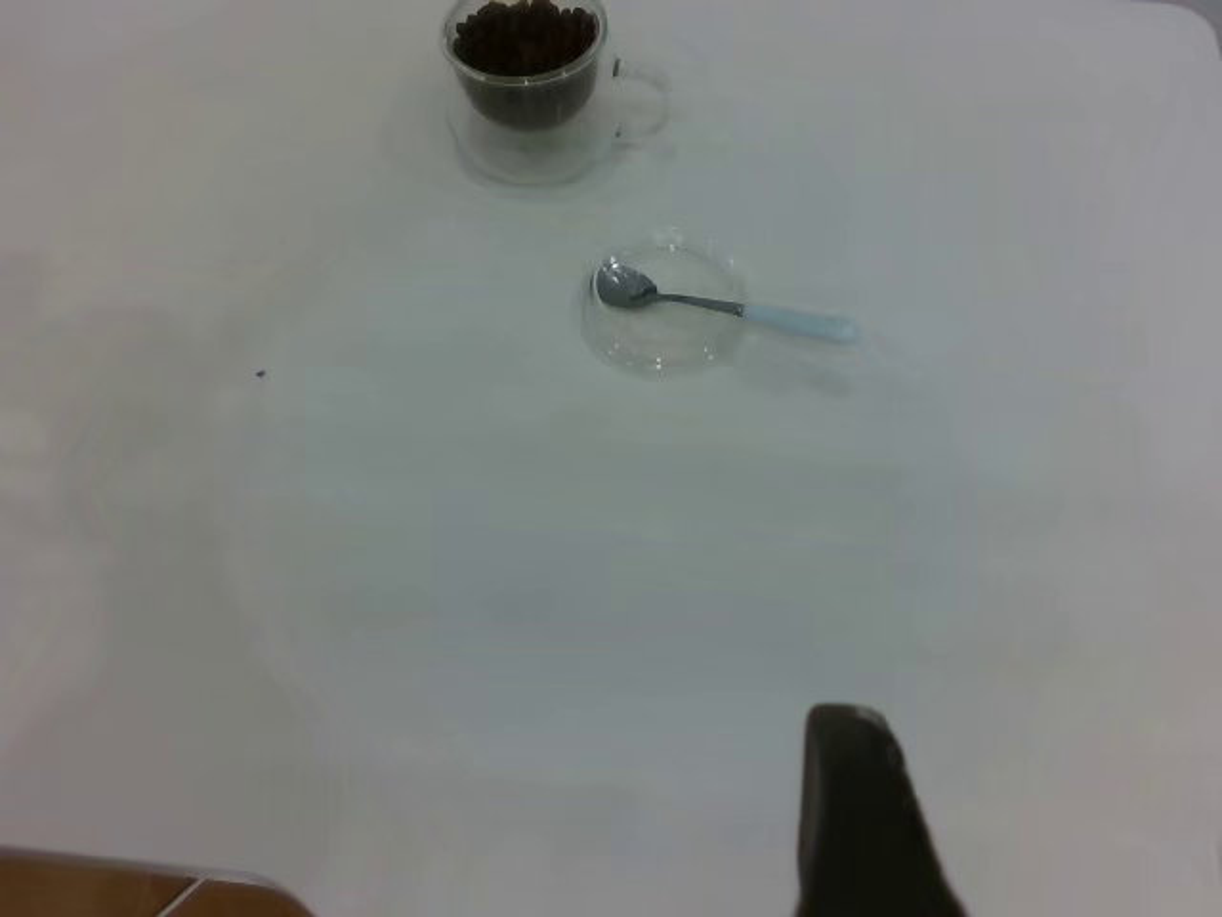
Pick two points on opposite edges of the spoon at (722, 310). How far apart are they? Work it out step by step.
True size ~ 13.5 cm
Opposite edges: (596, 279), (852, 343)
Apparent size = sqrt((852 - 596)**2 + (343 - 279)**2) = 264 px
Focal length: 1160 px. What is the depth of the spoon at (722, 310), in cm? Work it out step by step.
Distance from the camera = focal length * true size / apparent size = 1160 * 13.5 / 264 = 59.3 cm
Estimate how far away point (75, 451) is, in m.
0.56
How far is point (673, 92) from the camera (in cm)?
67.8
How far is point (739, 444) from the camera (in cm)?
55.3
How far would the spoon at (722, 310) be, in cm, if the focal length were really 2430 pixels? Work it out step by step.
Distance from the camera = focal length * true size / apparent size = 2430 * 13.5 / 264 = 124.3 cm
